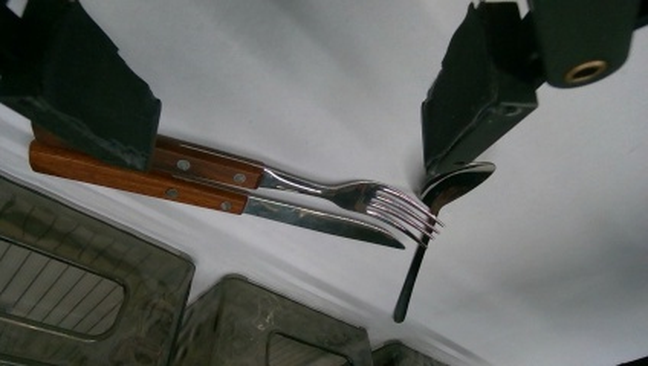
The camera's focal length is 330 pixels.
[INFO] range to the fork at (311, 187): 179 millimeters
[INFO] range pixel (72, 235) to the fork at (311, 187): 122 millimeters
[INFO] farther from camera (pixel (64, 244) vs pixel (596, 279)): pixel (596, 279)
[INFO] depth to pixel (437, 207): 196 millimeters
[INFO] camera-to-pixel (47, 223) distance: 160 millimeters
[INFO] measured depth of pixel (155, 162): 154 millimeters
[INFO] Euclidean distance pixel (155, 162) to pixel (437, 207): 154 millimeters
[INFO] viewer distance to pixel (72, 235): 165 millimeters
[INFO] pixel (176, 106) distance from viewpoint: 146 millimeters
